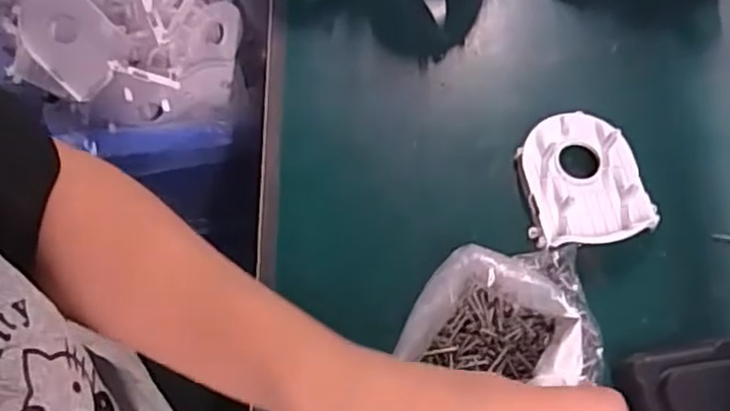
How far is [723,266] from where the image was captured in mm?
395

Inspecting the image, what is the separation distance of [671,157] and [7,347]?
0.361 meters

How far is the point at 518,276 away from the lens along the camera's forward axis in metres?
0.355

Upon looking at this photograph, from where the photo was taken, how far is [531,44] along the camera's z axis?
1.494 ft

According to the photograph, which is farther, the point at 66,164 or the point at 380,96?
the point at 380,96

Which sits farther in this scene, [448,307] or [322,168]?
[322,168]

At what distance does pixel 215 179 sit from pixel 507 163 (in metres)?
0.268

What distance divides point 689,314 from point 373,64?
0.239 meters

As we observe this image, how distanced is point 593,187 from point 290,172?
176 millimetres

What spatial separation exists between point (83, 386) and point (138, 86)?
1.159 feet

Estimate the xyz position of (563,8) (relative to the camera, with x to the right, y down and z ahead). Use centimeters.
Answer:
(13.1, -12.9, 46.9)

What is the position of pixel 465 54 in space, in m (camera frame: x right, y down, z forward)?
(0.064, -0.096, 0.452)

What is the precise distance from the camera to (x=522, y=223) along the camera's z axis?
0.400 m

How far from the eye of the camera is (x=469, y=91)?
1.438ft

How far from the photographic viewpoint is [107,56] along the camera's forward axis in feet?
1.814

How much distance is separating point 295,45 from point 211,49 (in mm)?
193

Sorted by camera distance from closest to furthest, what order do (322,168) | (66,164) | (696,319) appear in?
(66,164) → (696,319) → (322,168)

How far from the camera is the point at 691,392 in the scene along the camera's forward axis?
0.342 metres

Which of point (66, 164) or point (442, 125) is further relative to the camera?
point (442, 125)

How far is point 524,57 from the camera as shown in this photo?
0.450m

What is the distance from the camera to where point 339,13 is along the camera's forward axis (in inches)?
18.19

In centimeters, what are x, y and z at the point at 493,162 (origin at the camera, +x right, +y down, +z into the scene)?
(7.5, -2.5, 41.5)

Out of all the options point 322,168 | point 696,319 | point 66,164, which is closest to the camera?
point 66,164
